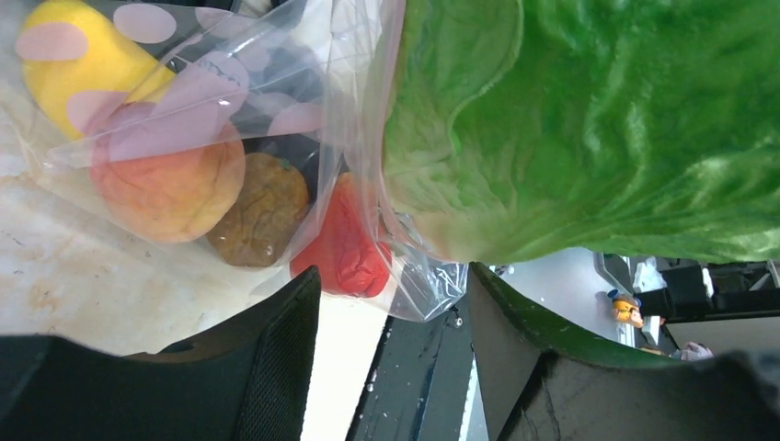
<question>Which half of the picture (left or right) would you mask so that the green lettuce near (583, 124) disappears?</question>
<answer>right</answer>
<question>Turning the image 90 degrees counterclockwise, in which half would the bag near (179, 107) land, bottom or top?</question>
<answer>bottom</answer>
